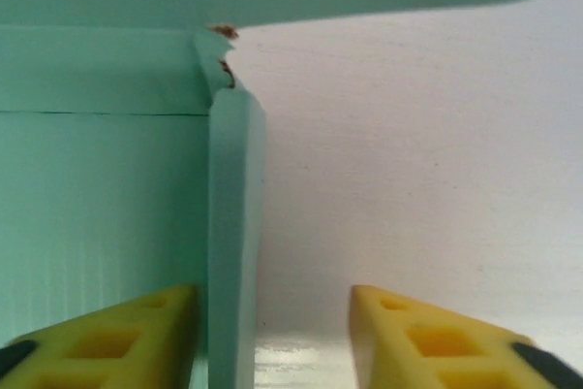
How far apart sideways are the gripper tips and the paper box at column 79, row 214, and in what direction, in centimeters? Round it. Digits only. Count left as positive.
5

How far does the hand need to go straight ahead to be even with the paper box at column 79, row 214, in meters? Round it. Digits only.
0.01

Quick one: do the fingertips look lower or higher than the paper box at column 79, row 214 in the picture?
lower

